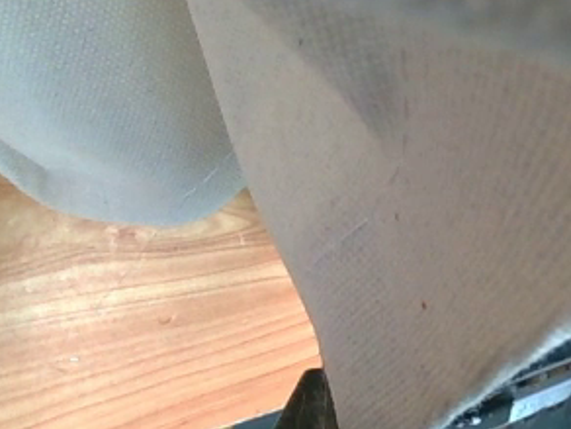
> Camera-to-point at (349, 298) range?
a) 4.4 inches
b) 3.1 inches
a
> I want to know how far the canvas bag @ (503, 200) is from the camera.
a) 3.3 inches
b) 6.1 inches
a
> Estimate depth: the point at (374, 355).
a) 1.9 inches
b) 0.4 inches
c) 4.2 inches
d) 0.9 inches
c
